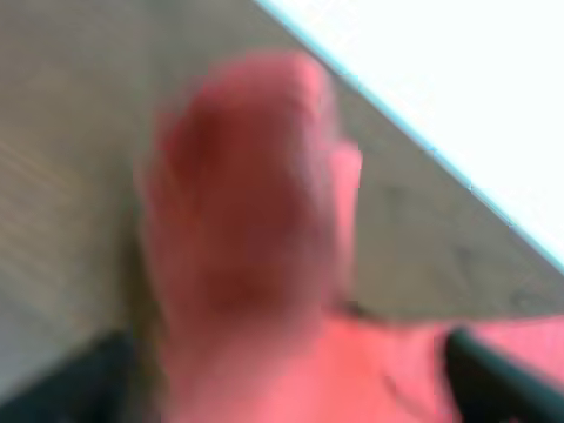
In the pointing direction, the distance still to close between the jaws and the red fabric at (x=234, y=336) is 7 centimeters.
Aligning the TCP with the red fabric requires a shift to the left.
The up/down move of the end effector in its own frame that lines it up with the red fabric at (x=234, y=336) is 7 centimeters down.
